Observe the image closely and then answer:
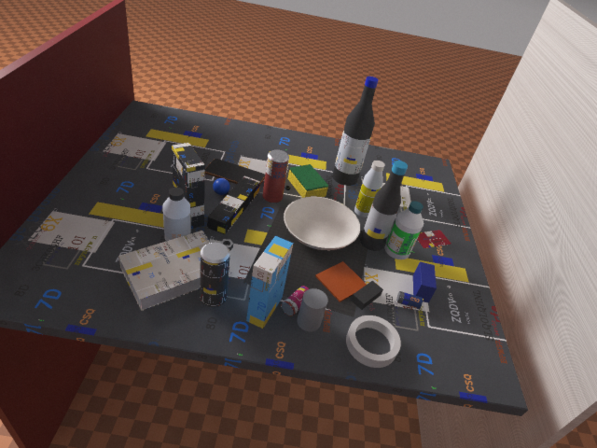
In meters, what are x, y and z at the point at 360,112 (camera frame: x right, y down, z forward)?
(0.159, -0.285, 1.111)

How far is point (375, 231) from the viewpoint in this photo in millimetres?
1012

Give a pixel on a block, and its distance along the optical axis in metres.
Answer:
(367,295), 0.914 metres

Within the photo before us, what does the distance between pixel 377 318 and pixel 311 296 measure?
0.151 m

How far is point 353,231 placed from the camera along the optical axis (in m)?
1.054

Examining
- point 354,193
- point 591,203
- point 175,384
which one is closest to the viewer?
point 591,203

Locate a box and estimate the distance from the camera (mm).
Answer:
[424, 281], 931 mm

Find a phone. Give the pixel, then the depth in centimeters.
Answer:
[231, 172], 119.0 centimeters

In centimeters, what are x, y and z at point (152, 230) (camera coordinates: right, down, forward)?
(-33.3, 1.4, 98.9)

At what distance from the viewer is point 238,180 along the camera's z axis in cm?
116.6

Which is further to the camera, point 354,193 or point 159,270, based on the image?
point 354,193

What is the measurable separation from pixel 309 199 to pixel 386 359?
455 mm

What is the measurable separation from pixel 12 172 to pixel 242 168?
54.1 cm

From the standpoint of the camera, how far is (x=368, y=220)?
3.337 ft

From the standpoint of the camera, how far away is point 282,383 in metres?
1.524

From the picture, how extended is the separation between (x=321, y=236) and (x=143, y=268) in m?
0.416

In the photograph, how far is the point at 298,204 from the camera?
3.576ft

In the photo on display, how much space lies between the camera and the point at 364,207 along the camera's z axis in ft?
3.692

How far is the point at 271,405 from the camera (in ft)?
4.785
